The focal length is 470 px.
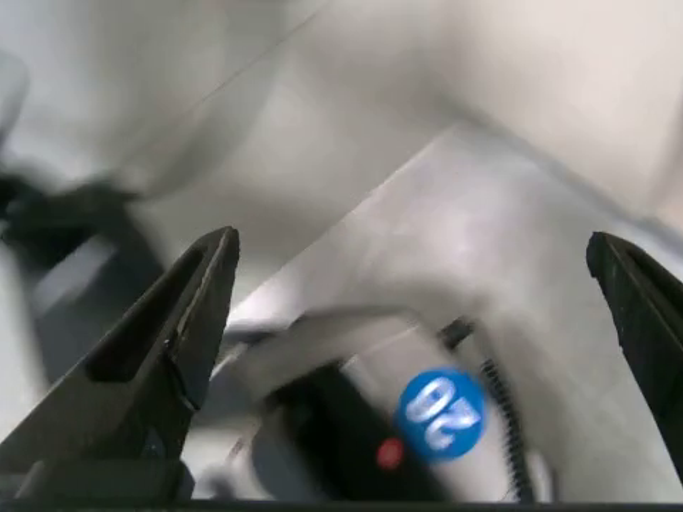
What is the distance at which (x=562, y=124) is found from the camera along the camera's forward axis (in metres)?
0.607

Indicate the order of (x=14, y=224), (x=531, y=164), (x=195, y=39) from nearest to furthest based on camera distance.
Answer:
(x=14, y=224) → (x=195, y=39) → (x=531, y=164)

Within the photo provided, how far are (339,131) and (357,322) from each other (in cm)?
37.0

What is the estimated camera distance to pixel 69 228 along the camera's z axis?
0.429 m

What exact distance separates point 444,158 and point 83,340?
2.248 ft

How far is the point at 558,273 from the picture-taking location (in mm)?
713

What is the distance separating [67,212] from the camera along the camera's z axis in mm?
433

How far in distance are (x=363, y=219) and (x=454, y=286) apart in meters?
0.230

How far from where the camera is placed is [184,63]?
0.582m

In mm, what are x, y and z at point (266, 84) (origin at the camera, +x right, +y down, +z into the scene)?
(-108, -246, 665)

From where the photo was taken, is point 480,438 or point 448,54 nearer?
point 480,438

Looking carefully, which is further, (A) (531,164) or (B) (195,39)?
(A) (531,164)

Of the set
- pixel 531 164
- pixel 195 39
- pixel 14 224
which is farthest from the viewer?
pixel 531 164

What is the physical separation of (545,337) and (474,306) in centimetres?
12.2

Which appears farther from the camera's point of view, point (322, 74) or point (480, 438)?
point (322, 74)

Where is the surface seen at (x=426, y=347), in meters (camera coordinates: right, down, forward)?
(0.096, 0.105, 0.521)

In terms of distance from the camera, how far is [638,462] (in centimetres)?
57.5

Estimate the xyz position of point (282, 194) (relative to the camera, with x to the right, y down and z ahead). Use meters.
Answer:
(-0.103, -0.108, 0.805)

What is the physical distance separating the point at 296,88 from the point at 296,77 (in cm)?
1.7

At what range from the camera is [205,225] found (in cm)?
74.5

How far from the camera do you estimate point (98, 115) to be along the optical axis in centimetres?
56.6

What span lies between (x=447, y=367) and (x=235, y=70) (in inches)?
18.58

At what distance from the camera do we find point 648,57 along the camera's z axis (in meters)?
0.431
